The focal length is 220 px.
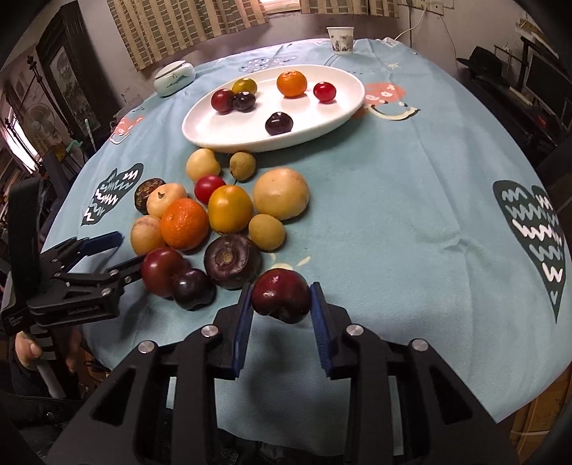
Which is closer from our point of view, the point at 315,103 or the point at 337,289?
the point at 337,289

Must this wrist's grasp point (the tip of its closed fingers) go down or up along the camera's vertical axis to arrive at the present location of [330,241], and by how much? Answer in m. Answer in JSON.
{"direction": "up", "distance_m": 0.031}

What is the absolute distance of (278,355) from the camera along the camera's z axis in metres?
0.122

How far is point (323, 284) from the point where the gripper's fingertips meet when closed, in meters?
0.030

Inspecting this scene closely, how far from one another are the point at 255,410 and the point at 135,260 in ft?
0.473

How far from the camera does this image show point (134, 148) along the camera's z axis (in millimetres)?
343

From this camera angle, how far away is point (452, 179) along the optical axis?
0.529ft

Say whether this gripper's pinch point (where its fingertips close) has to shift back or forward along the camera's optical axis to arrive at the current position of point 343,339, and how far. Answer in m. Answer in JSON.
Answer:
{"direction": "back", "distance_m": 0.054}

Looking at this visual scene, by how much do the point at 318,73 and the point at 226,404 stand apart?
1.422ft

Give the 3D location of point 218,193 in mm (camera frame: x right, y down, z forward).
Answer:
(-51, -32, 165)

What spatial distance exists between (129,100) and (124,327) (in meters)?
1.837

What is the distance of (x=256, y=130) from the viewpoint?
0.254 meters

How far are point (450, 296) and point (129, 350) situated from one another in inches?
9.94

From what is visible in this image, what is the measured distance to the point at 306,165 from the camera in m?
0.210

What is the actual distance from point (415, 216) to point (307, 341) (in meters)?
0.124

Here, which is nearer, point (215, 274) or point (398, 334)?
point (398, 334)

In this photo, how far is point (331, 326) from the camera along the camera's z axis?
0.266 ft

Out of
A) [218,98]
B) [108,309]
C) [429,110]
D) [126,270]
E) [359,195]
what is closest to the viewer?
[108,309]

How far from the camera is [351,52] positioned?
408mm

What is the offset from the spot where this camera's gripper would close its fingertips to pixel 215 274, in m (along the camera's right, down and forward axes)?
(-0.048, -0.009, 0.017)

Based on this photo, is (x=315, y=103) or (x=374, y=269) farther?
(x=315, y=103)

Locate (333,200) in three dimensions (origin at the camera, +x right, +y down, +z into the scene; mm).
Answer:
(42, -29, 181)

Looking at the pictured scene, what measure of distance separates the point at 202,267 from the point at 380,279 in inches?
5.37

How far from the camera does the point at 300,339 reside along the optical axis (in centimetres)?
12.6

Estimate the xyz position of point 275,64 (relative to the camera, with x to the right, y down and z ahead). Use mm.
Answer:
(-20, -428, 435)

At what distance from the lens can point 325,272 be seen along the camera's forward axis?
0.150 m

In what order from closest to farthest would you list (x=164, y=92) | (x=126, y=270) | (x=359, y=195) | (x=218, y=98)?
(x=126, y=270), (x=359, y=195), (x=218, y=98), (x=164, y=92)
